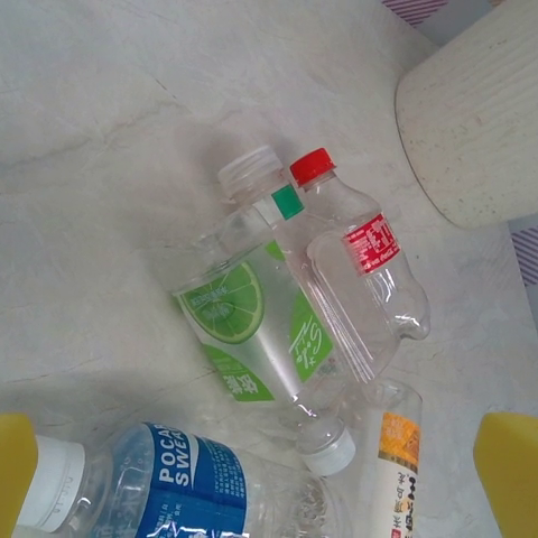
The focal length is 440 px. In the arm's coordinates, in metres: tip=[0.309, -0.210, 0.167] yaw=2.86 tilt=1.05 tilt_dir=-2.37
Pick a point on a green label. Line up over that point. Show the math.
Green label: pixel (247, 387)
Spot straight below the gripper: (73, 444)
Offset right in the image ≈ 0.093 m
Offset up in the image ≈ 0.030 m
Image right, in the arm's axes = (cos(yaw), sin(yaw)) = (cos(2.86), sin(2.86)) = (-0.961, 0.278)
Image up, in the arm's axes = (-sin(yaw), cos(yaw)) = (-0.278, -0.961)
Move = offset right × image right + offset up × image up = 0.093 × (-0.961, 0.278) + 0.030 × (-0.278, -0.961) = (-0.098, -0.003) m
Goal = tip + move = (0.309, -0.210) + (-0.098, -0.003) = (0.211, -0.213) m
Length of the move = √((-0.098)² + (-0.003)²) = 0.098 m
Lined up before the move (within 0.02 m)? 0.098 ≥ 0.02, so no
